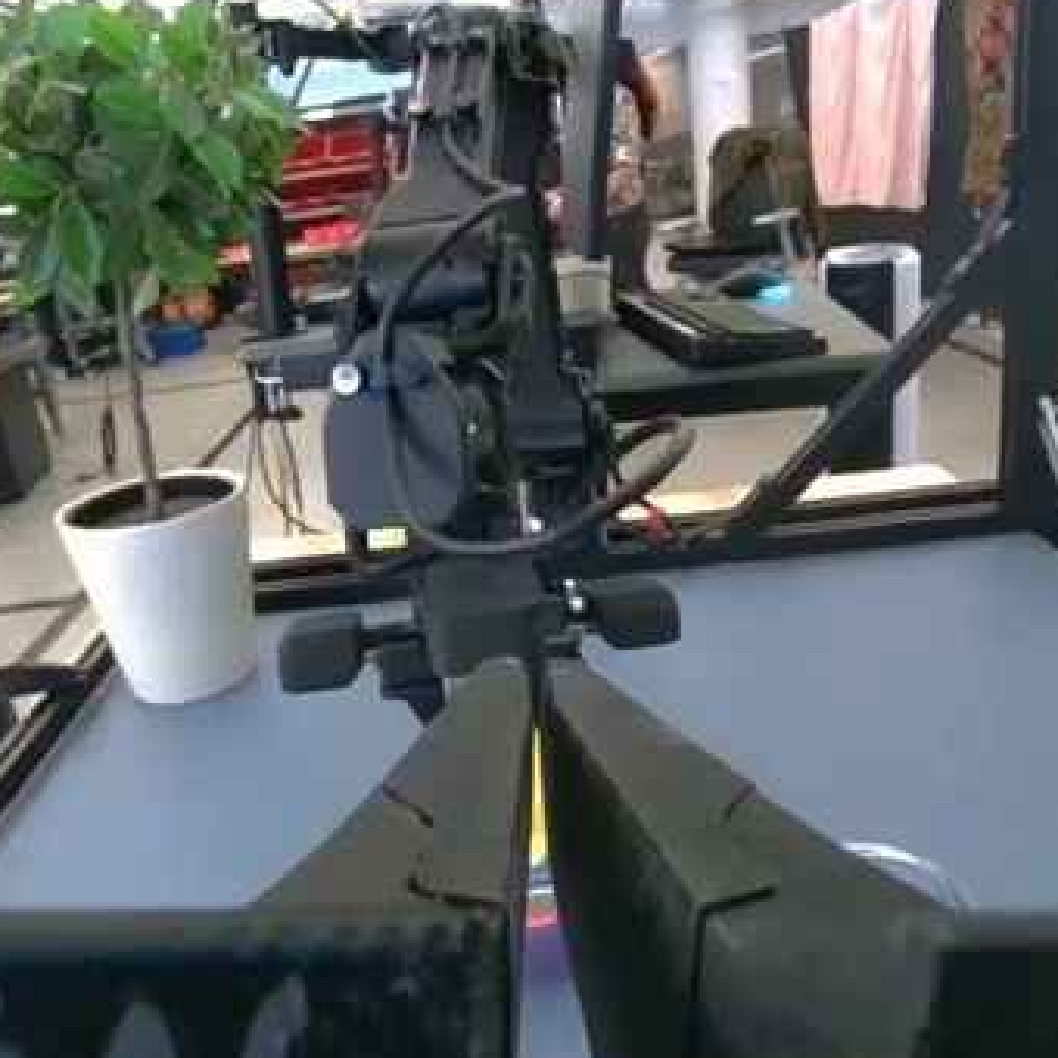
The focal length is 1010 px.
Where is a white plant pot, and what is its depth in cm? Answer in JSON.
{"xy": [166, 574], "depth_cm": 65.9}
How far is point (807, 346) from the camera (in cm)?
114.9
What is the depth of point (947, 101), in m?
4.490
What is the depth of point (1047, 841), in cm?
46.6
